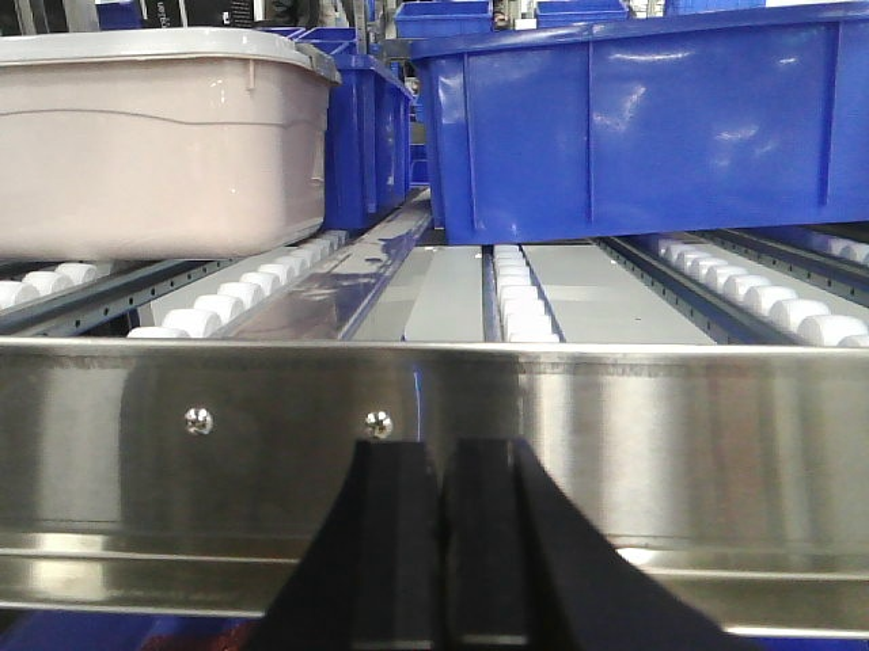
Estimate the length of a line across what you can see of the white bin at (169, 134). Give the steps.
Real size ≈ 14.9 cm
Endpoints: (169, 30), (169, 257)
Apparent size = 257 - 30 = 227 px
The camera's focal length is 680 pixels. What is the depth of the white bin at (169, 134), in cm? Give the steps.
Distance = focal length · real size / apparent size = 680 · 14.9 / 227 = 44.6 cm
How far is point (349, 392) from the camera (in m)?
0.210
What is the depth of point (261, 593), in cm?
23.4
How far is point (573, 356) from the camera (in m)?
0.204
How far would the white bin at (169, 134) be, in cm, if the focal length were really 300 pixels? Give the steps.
Distance = focal length · real size / apparent size = 300 · 14.9 / 227 = 19.7 cm
